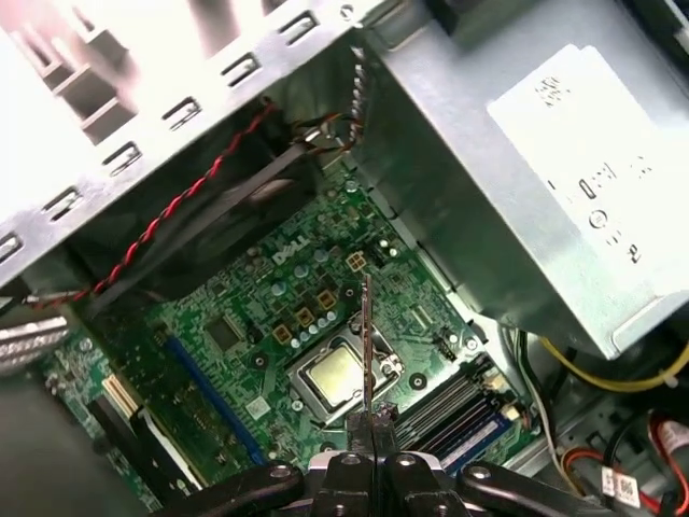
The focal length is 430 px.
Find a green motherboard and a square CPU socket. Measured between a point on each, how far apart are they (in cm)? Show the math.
Green motherboard: pixel (250, 325), depth ≈ 28.3 cm
Square CPU socket: pixel (336, 376), depth ≈ 27.9 cm
Difference across the image ≈ 6.6 cm
Depth difference = 28.3 − 27.9 = 0.4 cm
Total distance = √(difference across the image² + depth difference²) = √(6.6² + 0.4²) = 6.6 cm
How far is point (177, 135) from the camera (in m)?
0.126
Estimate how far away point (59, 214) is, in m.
0.125
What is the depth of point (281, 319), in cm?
28.4
